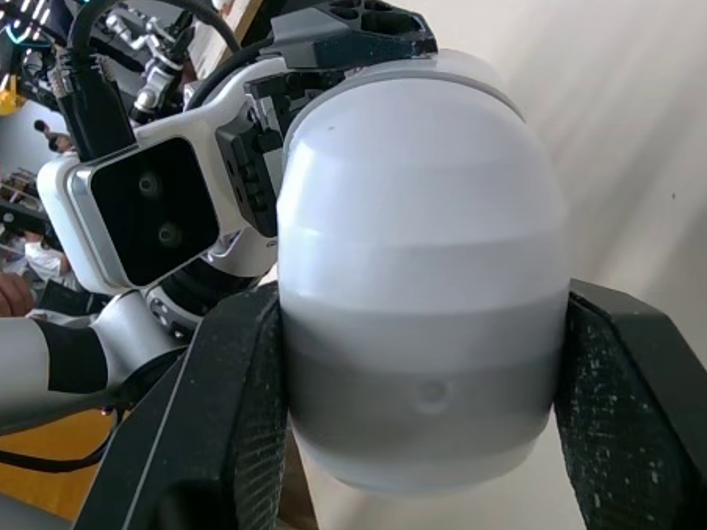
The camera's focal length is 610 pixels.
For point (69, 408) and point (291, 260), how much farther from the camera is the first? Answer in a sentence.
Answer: Along the optical axis, point (69, 408) lies beyond point (291, 260) by 293 millimetres.
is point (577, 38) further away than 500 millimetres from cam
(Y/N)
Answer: N.
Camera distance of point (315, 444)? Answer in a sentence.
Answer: As far as I can tell, point (315, 444) is 89 millimetres from the camera.
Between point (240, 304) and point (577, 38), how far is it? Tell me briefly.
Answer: The distance of point (577, 38) from point (240, 304) is about 280 millimetres.
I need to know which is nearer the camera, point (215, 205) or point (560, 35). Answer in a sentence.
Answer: Between point (215, 205) and point (560, 35), the one that comes first in depth is point (215, 205).
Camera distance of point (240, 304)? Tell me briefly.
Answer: In camera coordinates, point (240, 304) has a depth of 85 millimetres.
